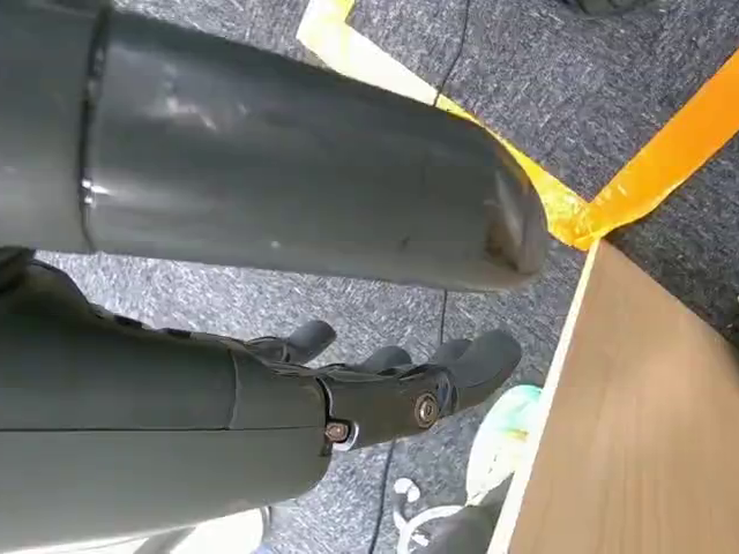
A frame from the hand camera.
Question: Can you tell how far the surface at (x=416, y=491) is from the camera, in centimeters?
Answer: about 90.2 cm

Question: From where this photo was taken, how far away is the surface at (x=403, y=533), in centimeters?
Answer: about 82.4 cm

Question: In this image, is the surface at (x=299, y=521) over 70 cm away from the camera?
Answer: yes

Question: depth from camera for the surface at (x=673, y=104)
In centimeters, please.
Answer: about 53.5 cm

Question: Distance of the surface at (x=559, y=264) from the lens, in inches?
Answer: about 25.7 in

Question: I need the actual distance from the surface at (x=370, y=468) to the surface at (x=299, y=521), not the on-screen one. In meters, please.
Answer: about 0.284 m

